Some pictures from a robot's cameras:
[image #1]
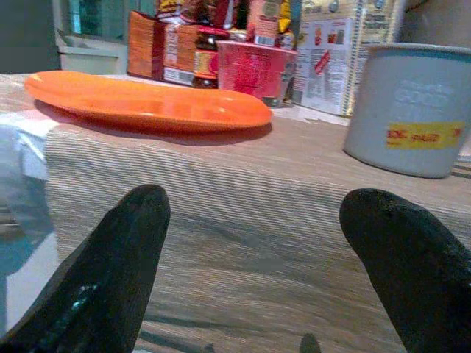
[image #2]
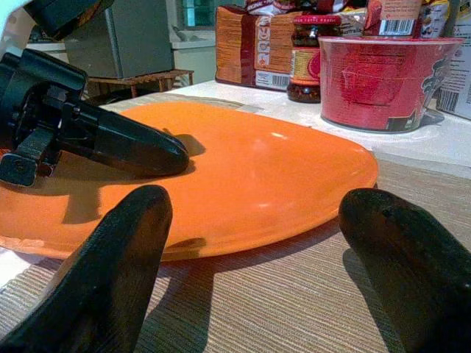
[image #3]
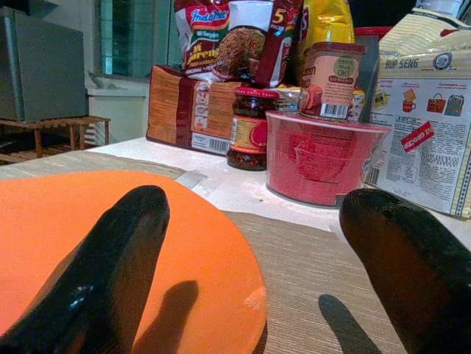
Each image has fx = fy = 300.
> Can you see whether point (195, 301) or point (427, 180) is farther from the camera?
Looks like point (427, 180).
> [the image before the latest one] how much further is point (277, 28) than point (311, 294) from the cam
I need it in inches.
Roughly 13.0 inches farther from the camera.
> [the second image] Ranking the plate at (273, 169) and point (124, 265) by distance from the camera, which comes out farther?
The plate at (273, 169) is deeper.
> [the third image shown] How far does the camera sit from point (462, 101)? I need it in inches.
Around 11.2 inches.
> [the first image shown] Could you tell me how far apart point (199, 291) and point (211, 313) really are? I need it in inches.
About 0.9 inches.
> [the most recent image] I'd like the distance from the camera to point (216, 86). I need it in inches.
17.5 inches or so.
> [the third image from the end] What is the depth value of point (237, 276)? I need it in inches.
Somewhere near 7.6 inches.
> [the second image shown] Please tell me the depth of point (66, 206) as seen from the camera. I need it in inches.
It's 6.0 inches away.
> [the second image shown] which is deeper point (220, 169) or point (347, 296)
My answer is point (220, 169).
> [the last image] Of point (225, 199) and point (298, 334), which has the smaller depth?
Pretty sure it's point (298, 334).
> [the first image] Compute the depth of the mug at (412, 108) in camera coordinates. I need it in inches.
About 7.3 inches.
